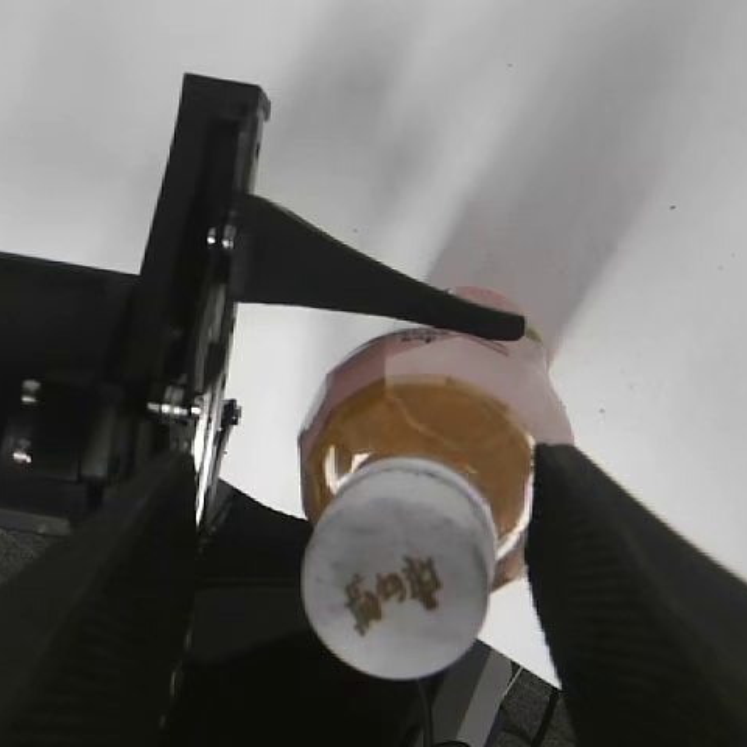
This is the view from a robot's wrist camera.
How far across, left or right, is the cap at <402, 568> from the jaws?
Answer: Right: 0.5 centimetres
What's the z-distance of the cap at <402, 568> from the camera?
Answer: 11.6 centimetres
